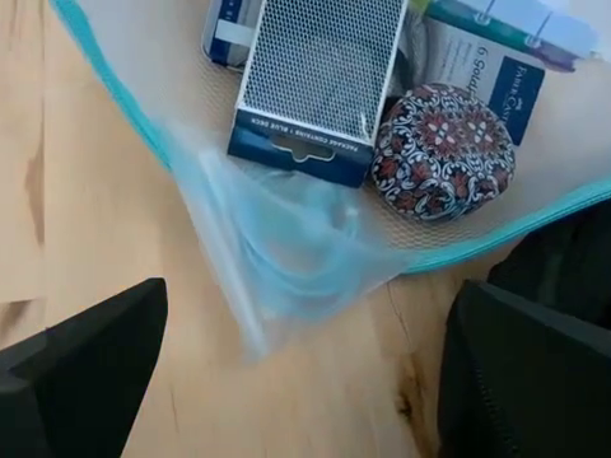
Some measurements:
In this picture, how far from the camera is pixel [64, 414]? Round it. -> 6 cm.
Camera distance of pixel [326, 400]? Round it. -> 16 cm.
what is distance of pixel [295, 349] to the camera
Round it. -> 17 cm.
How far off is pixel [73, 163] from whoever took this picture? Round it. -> 16 cm.
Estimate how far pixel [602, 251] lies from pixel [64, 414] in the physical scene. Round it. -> 22 cm.
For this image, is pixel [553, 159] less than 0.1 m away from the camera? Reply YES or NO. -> NO.
